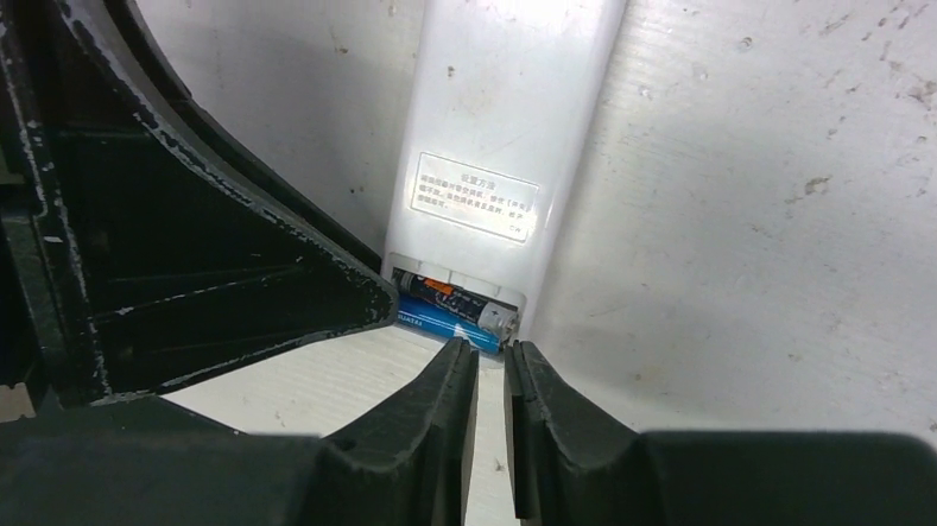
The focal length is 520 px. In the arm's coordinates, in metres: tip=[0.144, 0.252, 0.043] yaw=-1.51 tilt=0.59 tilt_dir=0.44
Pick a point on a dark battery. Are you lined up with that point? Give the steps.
Dark battery: pixel (476, 309)
Going straight down, the gripper lands at: (506, 318)
Error right in the image: about -0.010 m
Error up in the image: about 0.003 m
Image right, in the arm's axes = (cos(yaw), sin(yaw)) = (cos(-1.51), sin(-1.51)) = (0.061, -0.998)
Image up, in the arm's axes = (-sin(yaw), cos(yaw)) = (0.998, 0.061)
Move = error right * image right + error up * image up = -0.010 * (0.061, -0.998) + 0.003 * (0.998, 0.061) = (0.002, 0.010) m
Goal = tip + move = (0.144, 0.252) + (0.002, 0.010) = (0.146, 0.262) m
Distance to move = sqrt(0.002^2 + 0.010^2) = 0.010 m
Lined up (within 0.02 m)? 0.010 < 0.02, so yes
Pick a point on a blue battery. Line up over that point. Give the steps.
Blue battery: pixel (420, 315)
Going straight down, the gripper lands at: (506, 318)
Error right in the image: about -0.030 m
Error up in the image: about -0.002 m
Image right, in the arm's axes = (cos(yaw), sin(yaw)) = (cos(-1.51), sin(-1.51)) = (0.061, -0.998)
Image up, in the arm's axes = (-sin(yaw), cos(yaw)) = (0.998, 0.061)
Move = error right * image right + error up * image up = -0.030 * (0.061, -0.998) + (-0.002) * (0.998, 0.061) = (-0.004, 0.030) m
Goal = tip + move = (0.144, 0.252) + (-0.004, 0.030) = (0.140, 0.282) m
Distance to move = sqrt((-0.004)^2 + 0.030^2) = 0.030 m
Lined up before moving (within 0.02 m)? 0.030 >= 0.02, so no
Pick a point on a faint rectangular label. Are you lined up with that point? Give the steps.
Faint rectangular label: pixel (473, 196)
Going straight down, the gripper lands at: (506, 318)
Error right in the image: about -0.011 m
Error up in the image: about 0.041 m
Image right, in the arm's axes = (cos(yaw), sin(yaw)) = (cos(-1.51), sin(-1.51)) = (0.061, -0.998)
Image up, in the arm's axes = (-sin(yaw), cos(yaw)) = (0.998, 0.061)
Move = error right * image right + error up * image up = -0.011 * (0.061, -0.998) + 0.041 * (0.998, 0.061) = (0.040, 0.013) m
Goal = tip + move = (0.144, 0.252) + (0.040, 0.013) = (0.184, 0.265) m
Distance to move = sqrt(0.040^2 + 0.013^2) = 0.042 m
Lined up (within 0.02 m)? 0.042 >= 0.02, so no
